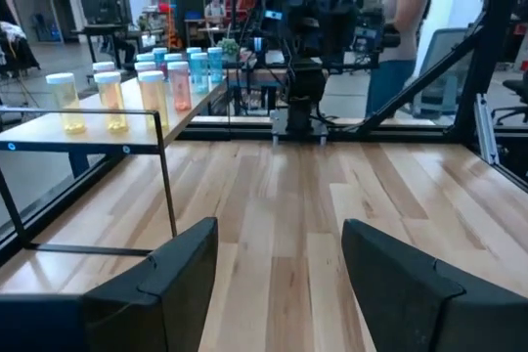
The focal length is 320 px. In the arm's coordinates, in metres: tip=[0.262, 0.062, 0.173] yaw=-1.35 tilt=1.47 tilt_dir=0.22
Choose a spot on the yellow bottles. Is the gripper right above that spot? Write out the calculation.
Yellow bottles: pixel (104, 99)
Spot straight below the gripper: below the picture
Offset right in the picture ~ -0.176 m
Offset up in the picture ~ 0.252 m
Picture right, in the arm's axes = (cos(yaw), sin(yaw)) = (cos(-1.35), sin(-1.35)) = (0.219, -0.976)
Picture up, in the arm's axes = (-sin(yaw), cos(yaw)) = (0.976, 0.219)
Move = offset right * picture right + offset up * picture up = -0.176 * (0.219, -0.976) + 0.252 * (0.976, 0.219) = (0.207, 0.227) m
New position = tip + move = (0.262, 0.062) + (0.207, 0.227) = (0.469, 0.289) m
Distance to move = sqrt(0.207**2 + 0.227**2) = 0.307 m
Lined up (within 0.02 m)? 0.307 >= 0.02, so no
